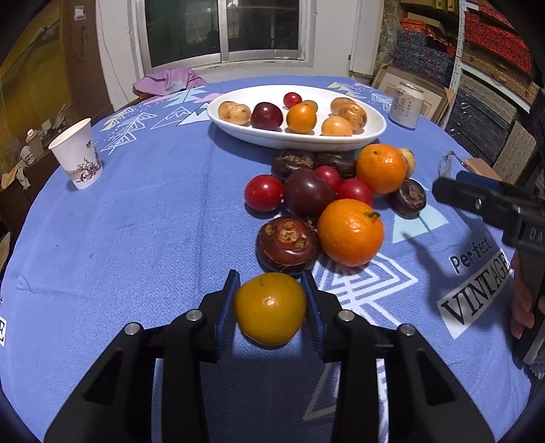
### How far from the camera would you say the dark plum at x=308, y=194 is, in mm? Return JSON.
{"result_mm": 142}

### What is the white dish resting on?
The blue patterned tablecloth

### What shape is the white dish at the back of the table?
The white dish is a long oval.

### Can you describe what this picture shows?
A black gripper holds a round yellow-orange item over a table with a blue cloth, where more round produce, a white dish and a paper cup are set out, and a second black gripper is at the right.

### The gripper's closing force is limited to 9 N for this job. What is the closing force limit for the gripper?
9 N

